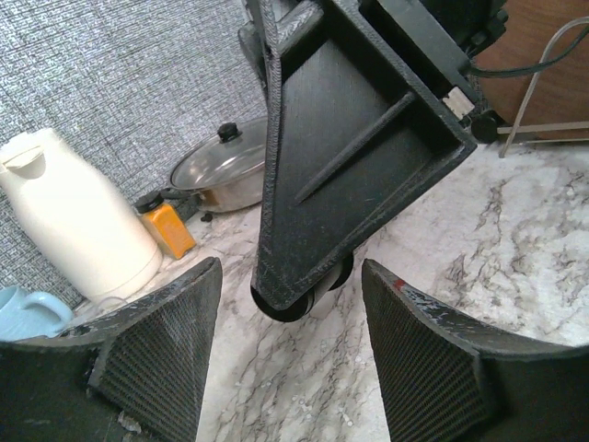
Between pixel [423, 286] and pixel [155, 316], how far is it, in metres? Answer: ~0.32 metres
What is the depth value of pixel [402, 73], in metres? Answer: Roughly 0.10 metres.
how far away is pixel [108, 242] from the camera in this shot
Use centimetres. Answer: About 51 centimetres.
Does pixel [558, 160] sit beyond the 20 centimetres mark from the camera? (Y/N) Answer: Y
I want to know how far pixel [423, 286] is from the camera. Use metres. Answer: Estimated at 0.36 metres.
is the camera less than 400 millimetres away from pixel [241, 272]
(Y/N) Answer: N
